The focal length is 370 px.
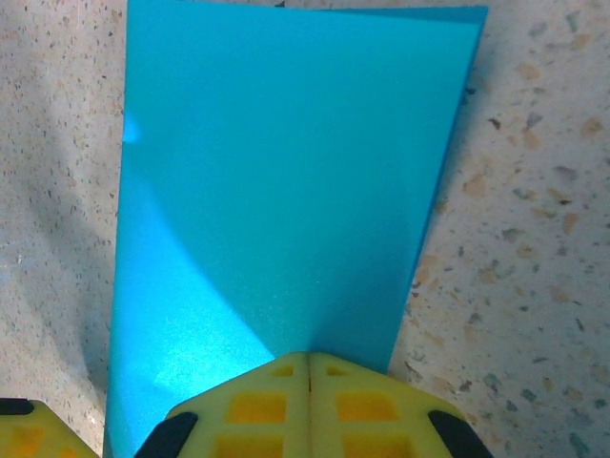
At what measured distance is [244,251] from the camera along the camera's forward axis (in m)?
0.099

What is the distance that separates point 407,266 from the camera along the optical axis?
0.075 m

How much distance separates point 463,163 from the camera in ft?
0.220

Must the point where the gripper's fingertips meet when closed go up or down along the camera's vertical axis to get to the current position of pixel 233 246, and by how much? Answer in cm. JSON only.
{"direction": "up", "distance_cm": 3.1}

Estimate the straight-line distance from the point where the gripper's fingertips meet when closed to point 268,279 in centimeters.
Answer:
2.5

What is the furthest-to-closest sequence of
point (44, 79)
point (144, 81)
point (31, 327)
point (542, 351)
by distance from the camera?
1. point (31, 327)
2. point (44, 79)
3. point (144, 81)
4. point (542, 351)

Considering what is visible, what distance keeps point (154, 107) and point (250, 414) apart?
0.087 metres

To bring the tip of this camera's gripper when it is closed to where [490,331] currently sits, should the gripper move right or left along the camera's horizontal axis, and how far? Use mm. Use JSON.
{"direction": "right", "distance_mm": 32}

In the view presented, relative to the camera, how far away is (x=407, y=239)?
0.243ft

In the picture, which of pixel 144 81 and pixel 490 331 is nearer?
pixel 490 331

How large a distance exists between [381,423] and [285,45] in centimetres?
7.8

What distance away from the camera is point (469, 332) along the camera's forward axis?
0.070 m

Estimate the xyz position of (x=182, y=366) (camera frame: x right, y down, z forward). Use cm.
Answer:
(-4.0, 4.3, 12.0)

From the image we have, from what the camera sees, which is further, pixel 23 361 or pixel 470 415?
pixel 23 361

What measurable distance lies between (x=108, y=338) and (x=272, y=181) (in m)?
0.123

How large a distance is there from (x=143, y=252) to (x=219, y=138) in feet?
0.165

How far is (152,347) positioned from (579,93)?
13.2 cm

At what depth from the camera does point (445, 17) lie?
0.064m

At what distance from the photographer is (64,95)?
160 millimetres

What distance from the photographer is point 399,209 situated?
7.4cm

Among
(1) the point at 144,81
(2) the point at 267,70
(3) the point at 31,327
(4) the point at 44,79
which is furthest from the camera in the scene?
(3) the point at 31,327

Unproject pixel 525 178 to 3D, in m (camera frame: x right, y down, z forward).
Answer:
(0.036, -0.009, 0.061)

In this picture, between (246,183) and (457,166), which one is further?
(246,183)

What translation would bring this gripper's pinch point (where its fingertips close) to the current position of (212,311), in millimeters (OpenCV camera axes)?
(-29, -12, 16)

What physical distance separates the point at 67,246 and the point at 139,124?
10.1 cm

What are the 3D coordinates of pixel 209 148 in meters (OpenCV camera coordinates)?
(-0.026, -0.023, 0.100)

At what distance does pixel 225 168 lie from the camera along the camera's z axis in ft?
0.321
